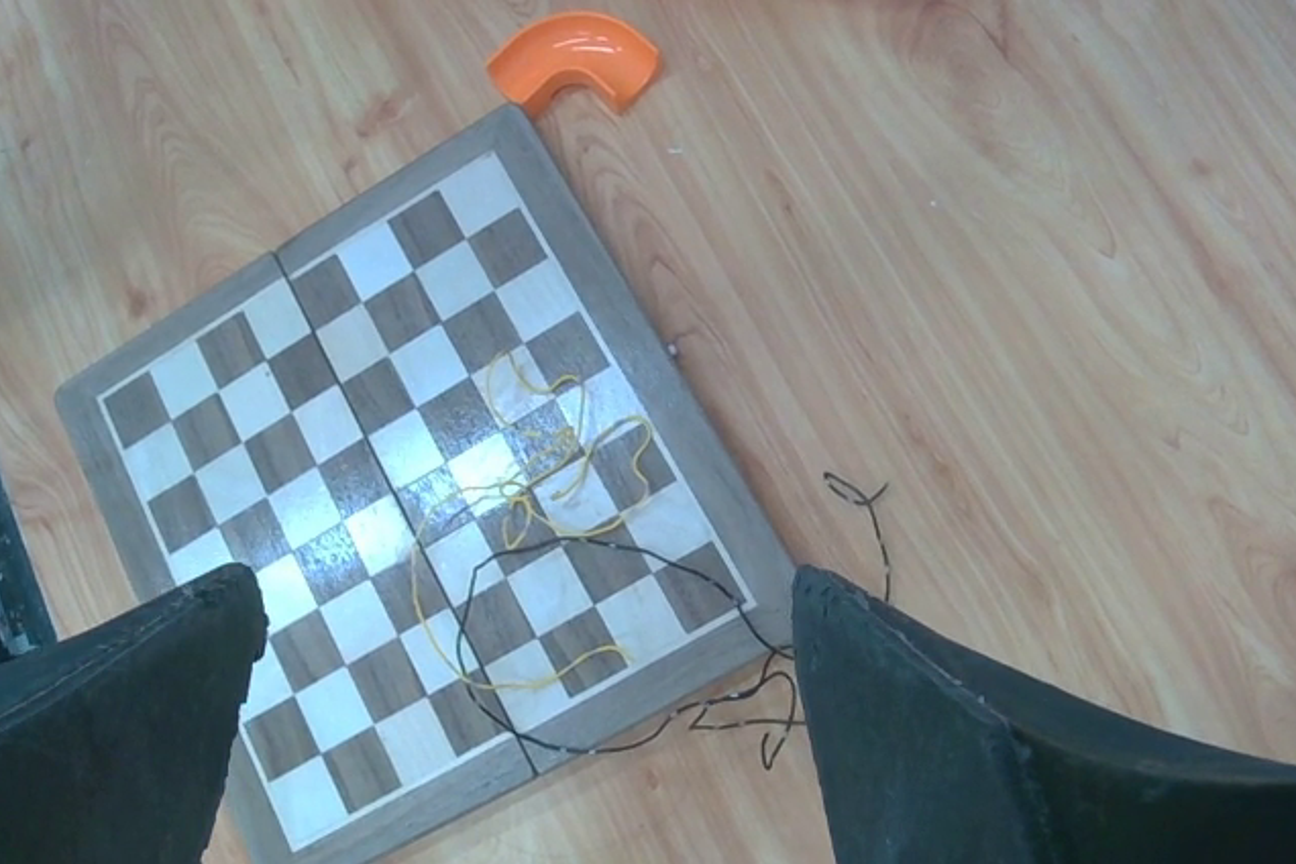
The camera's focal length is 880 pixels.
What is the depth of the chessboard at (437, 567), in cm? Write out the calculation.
True span ≈ 28.7 cm
Opposite edges: (260, 259), (551, 766)
Span in pixels = √((551 − 260)² + (766 − 259)²) = 585 px
Distance = focal length × true span ÷ span in pixels = 880 × 28.7 ÷ 585 = 43.2 cm
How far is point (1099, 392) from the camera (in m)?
0.386
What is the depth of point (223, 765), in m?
0.133
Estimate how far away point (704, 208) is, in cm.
43.0
